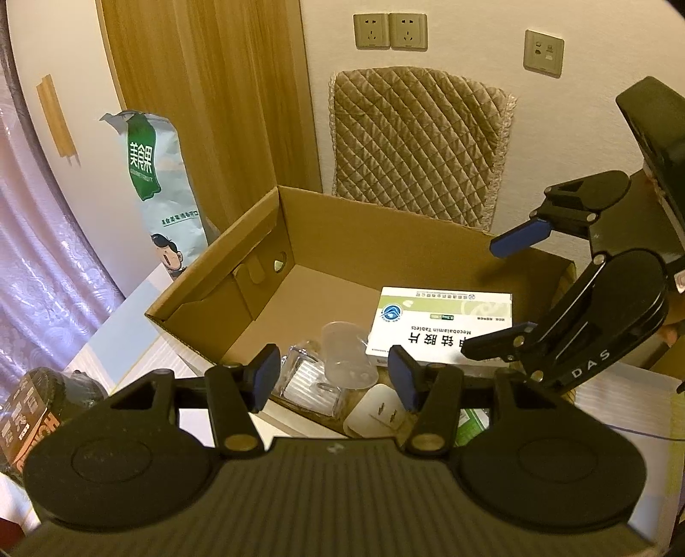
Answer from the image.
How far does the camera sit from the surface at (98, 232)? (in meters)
0.815 m
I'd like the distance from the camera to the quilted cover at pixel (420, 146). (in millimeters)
646 mm
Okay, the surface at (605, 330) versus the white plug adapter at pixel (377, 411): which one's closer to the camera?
The surface at (605, 330)
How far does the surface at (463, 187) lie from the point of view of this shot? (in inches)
25.3 in
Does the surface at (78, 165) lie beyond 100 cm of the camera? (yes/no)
No
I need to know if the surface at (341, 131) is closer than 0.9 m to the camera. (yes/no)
Yes
